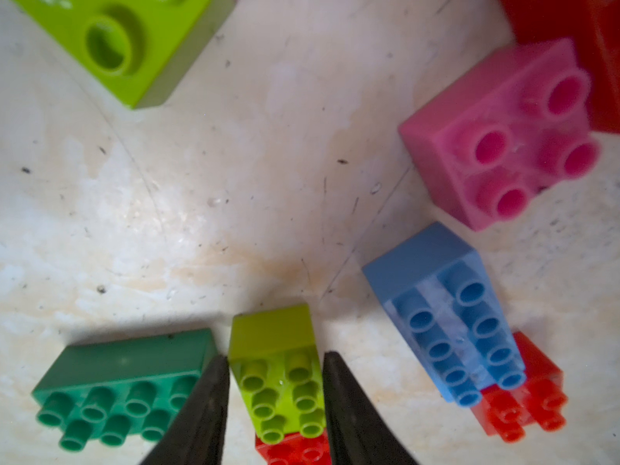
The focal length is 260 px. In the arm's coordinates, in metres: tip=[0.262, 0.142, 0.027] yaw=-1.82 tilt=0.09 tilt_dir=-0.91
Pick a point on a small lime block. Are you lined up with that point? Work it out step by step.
Small lime block: pixel (272, 334)
Going straight down, the gripper lands at: (273, 378)
Gap right in the picture ~ 0.001 m
Gap up in the picture ~ 0.014 m
Picture right, in the arm's axes = (cos(yaw), sin(yaw)) = (cos(-1.82), sin(-1.82)) = (-0.247, -0.969)
Picture up, in the arm's axes = (-sin(yaw), cos(yaw)) = (0.969, -0.247)
Move = gap right * picture right + gap up * picture up = 0.001 * (-0.247, -0.969) + 0.014 * (0.969, -0.247) = (0.013, -0.004) m
New position = tip + move = (0.262, 0.142) + (0.013, -0.004) = (0.275, 0.138) m
Distance to move = sqrt(0.013**2 + (-0.004)**2) = 0.014 m
Lined up (within 0.02 m)? 0.014 < 0.02, so yes
